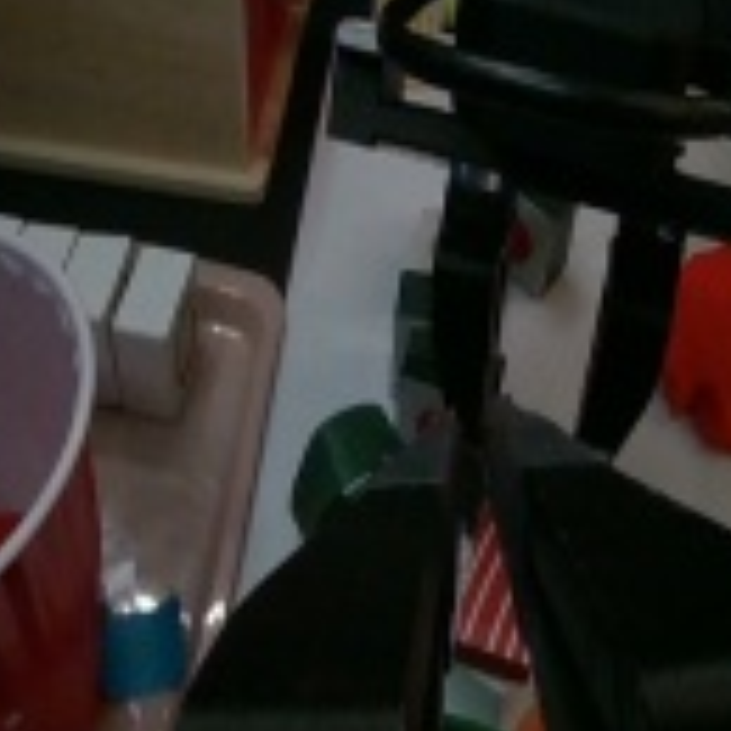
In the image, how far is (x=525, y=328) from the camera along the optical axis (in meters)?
0.385

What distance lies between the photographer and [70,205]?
0.423 m

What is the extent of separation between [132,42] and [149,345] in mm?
117

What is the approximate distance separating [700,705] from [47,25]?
38.1 centimetres

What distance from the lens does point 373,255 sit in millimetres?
407

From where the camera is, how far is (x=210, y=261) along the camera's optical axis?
406 mm

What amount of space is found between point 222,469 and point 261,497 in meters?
0.018

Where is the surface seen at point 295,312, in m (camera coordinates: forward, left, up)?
(0.388, 0.030, 0.018)

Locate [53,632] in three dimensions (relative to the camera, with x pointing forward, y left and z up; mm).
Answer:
(224, 75, -48)

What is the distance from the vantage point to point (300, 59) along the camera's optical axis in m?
0.487

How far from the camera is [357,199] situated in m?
0.426

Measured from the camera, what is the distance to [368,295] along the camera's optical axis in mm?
394

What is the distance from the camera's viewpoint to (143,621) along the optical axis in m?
0.295

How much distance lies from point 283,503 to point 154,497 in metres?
0.047

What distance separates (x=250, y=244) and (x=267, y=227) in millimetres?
11

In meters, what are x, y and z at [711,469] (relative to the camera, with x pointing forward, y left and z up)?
(0.349, -0.141, -0.032)

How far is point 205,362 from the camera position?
367 mm
